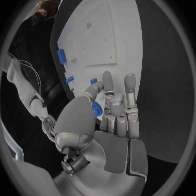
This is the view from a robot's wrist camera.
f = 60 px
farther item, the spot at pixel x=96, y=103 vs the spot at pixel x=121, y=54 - the spot at pixel x=96, y=103
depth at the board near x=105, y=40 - 0.090 meters
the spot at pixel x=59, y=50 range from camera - 0.192 meters
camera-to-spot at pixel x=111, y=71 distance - 0.114 meters
